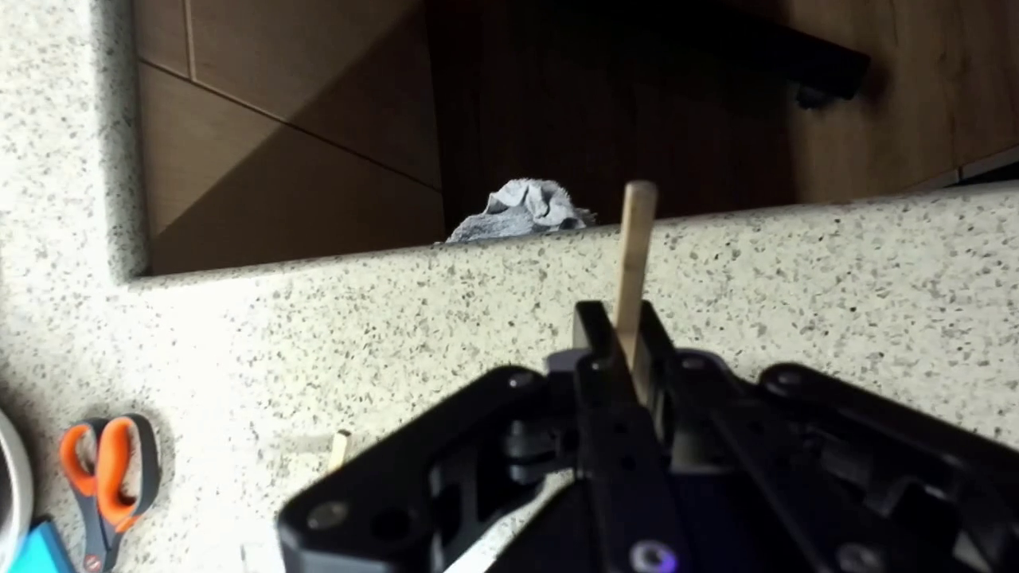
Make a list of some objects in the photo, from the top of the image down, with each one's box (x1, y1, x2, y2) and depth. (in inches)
gray cloth: [447, 179, 595, 243], 17.6 in
white bowl: [0, 411, 33, 573], 15.4 in
orange handled scissors: [60, 414, 160, 573], 15.5 in

